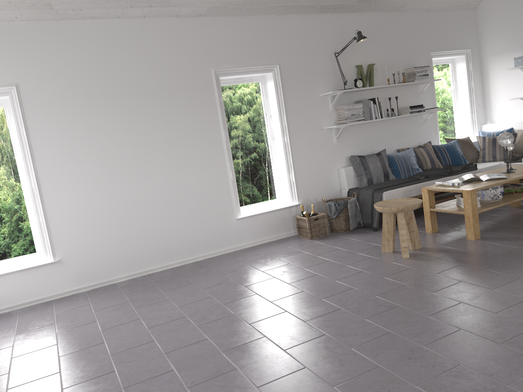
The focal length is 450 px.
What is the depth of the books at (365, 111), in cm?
581.4
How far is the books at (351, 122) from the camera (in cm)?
578.8
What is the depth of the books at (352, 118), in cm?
578.6
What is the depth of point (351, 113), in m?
5.771
